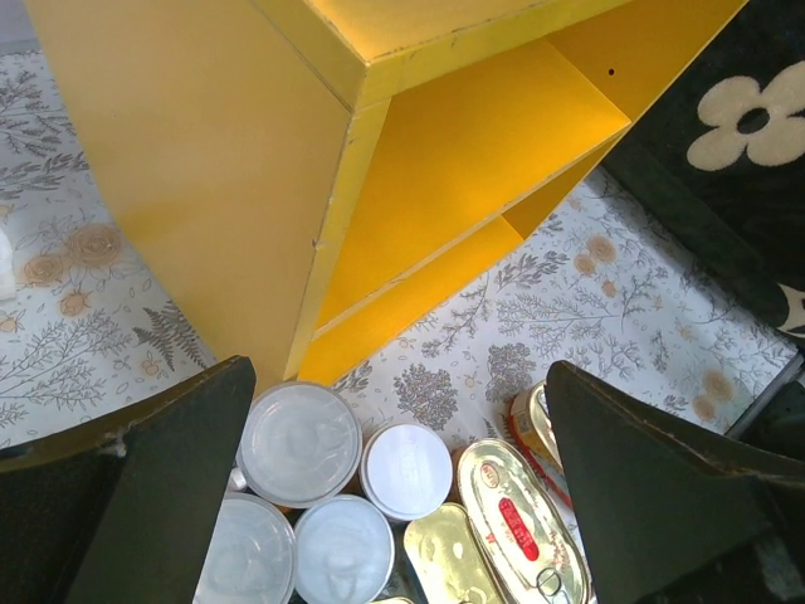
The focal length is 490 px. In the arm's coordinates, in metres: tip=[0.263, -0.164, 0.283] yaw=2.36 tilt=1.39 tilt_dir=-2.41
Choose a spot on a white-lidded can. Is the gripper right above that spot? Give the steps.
White-lidded can: pixel (406, 466)
Spot straight below the gripper: (324, 458)
Gap right in the picture ≈ 0.067 m
Gap up in the picture ≈ 0.011 m
Picture right, in the arm's axes = (cos(yaw), sin(yaw)) = (cos(2.36), sin(2.36)) = (-0.710, 0.704)
Picture up, in the arm's axes = (-sin(yaw), cos(yaw)) = (-0.704, -0.710)
Move = gap right × picture right + gap up × picture up = 0.067 × (-0.710, 0.704) + 0.011 × (-0.704, -0.710) = (-0.055, 0.039) m
New position = tip + move = (0.263, -0.164) + (-0.055, 0.039) = (0.208, -0.125) m
Length of the move = √((-0.055)² + 0.039²) = 0.067 m
Lined up (within 0.02 m)? 0.067 ≥ 0.02, so no
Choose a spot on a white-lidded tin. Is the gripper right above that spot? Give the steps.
White-lidded tin: pixel (299, 447)
Spot straight below the gripper: (324, 458)
Gap right in the picture ≈ -0.013 m
Gap up in the picture ≈ 0.005 m
Picture right, in the arm's axes = (cos(yaw), sin(yaw)) = (cos(2.36), sin(2.36)) = (-0.710, 0.704)
Picture up, in the arm's axes = (-sin(yaw), cos(yaw)) = (-0.704, -0.710)
Move = gap right × picture right + gap up × picture up = -0.013 × (-0.710, 0.704) + 0.005 × (-0.704, -0.710) = (0.006, -0.013) m
New position = tip + move = (0.263, -0.164) + (0.006, -0.013) = (0.269, -0.177) m
Length of the move = √(0.006² + (-0.013)²) = 0.014 m
Lined up (within 0.02 m)? 0.014 < 0.02, so yes
